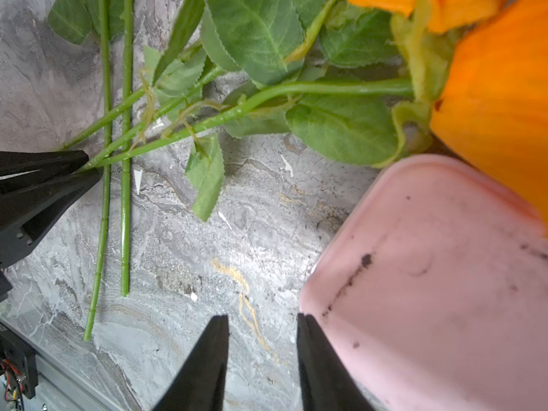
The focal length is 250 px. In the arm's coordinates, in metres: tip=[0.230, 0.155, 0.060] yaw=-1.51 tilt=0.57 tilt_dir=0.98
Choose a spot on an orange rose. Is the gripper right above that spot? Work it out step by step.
Orange rose: pixel (522, 95)
Going straight down, the gripper lands at: (308, 269)
Gap right in the image ≈ 0.065 m
Gap up in the image ≈ 0.075 m
Image right, in the arm's axes = (cos(yaw), sin(yaw)) = (cos(-1.51), sin(-1.51)) = (0.061, -0.998)
Image up, in the arm's axes = (-sin(yaw), cos(yaw)) = (0.998, 0.061)
Move = gap right · image right + gap up · image up = 0.065 · (0.061, -0.998) + 0.075 · (0.998, 0.061) = (0.079, -0.060) m
Target = tip + move = (0.230, 0.155) + (0.079, -0.060) = (0.309, 0.095) m
Distance to move = √(0.079² + (-0.060)²) = 0.099 m
Lined up (within 0.02 m)? 0.099 ≥ 0.02, so no
